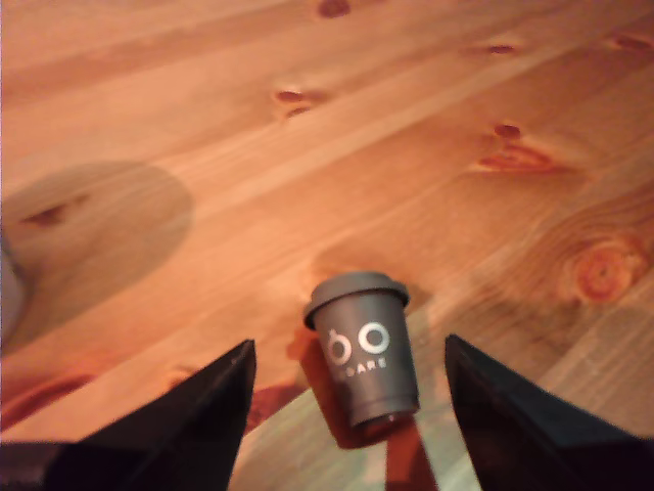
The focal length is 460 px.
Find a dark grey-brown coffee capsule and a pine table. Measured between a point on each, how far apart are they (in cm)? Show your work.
Dark grey-brown coffee capsule: at (363, 353), depth ≈ 13.5 cm
Pine table: at (307, 154), depth ≈ 24.2 cm
Gap across the image ≈ 8.3 cm
Depth gap = 24.2 - 13.5 = 10.7 cm
Straight-line distance = √(gap across the image² + depth gap²) = √(8.3² + 10.7²) = 13.5 cm
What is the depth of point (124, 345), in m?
0.163
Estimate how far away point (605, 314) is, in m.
0.182
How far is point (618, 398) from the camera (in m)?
0.158
